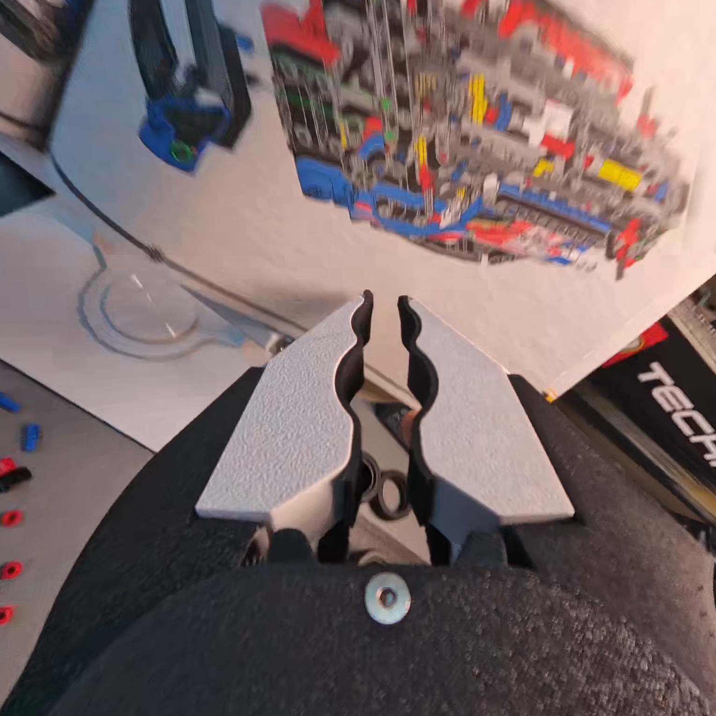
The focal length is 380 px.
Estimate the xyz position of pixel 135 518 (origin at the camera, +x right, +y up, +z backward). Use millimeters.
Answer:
(-36, -26, -68)

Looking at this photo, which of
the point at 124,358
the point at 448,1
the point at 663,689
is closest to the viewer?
the point at 663,689

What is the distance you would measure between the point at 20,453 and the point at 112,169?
0.197 meters

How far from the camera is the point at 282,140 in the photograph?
0.422 ft

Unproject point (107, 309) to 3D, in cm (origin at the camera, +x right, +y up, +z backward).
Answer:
(-18.2, 3.9, -29.4)

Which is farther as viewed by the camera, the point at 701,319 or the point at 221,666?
the point at 701,319

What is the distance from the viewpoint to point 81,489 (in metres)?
0.255

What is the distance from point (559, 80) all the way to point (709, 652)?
150 mm

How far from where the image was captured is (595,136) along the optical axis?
0.125 meters

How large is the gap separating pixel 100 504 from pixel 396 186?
10.27 inches

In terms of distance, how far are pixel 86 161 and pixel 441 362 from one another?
14.7cm

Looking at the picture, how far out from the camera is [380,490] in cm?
33.9

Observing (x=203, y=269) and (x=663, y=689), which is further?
(x=203, y=269)

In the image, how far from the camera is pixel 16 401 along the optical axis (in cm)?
25.6

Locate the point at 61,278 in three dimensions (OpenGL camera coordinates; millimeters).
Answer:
(-213, 61, -293)

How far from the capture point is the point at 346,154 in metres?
0.130

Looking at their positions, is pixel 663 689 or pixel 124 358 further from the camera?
pixel 124 358

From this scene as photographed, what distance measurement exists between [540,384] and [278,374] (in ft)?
0.479

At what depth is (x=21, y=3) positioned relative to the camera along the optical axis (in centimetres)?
11.8

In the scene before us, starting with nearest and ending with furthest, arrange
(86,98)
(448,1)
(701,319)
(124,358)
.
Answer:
(448,1), (86,98), (701,319), (124,358)

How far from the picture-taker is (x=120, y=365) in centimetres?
29.1

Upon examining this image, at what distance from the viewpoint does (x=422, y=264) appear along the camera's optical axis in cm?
15.2
